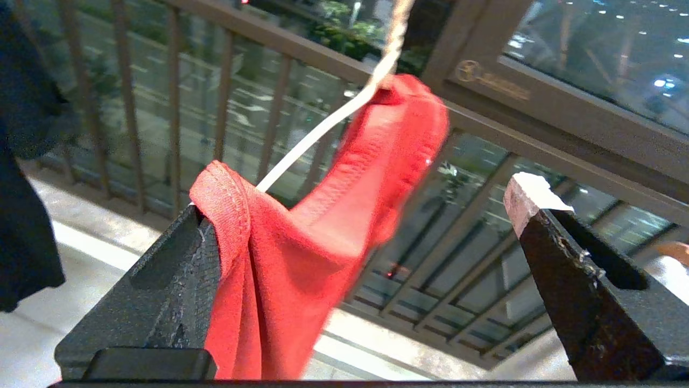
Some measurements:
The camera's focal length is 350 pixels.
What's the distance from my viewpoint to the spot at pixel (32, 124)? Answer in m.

approximately 0.532 meters

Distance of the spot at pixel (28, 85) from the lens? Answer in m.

approximately 0.514 meters

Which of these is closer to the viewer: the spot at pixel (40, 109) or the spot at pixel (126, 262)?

the spot at pixel (40, 109)

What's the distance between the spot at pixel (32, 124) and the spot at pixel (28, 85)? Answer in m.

approximately 0.057 meters

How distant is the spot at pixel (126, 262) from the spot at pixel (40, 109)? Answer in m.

approximately 0.793 meters

